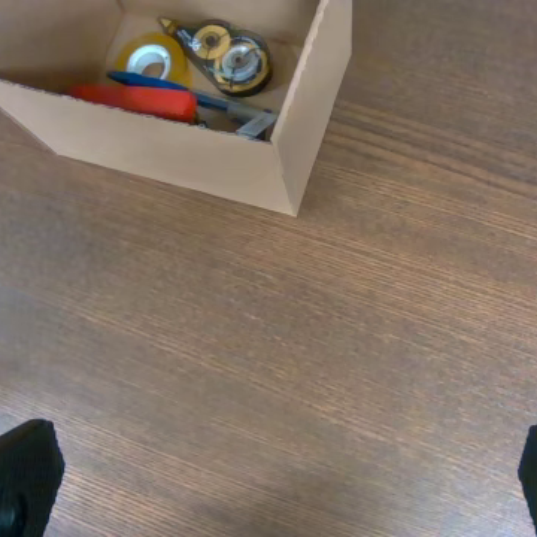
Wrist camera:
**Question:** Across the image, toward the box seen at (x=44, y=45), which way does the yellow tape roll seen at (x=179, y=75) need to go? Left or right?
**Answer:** left

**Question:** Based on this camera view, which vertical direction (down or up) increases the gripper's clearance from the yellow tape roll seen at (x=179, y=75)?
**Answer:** down

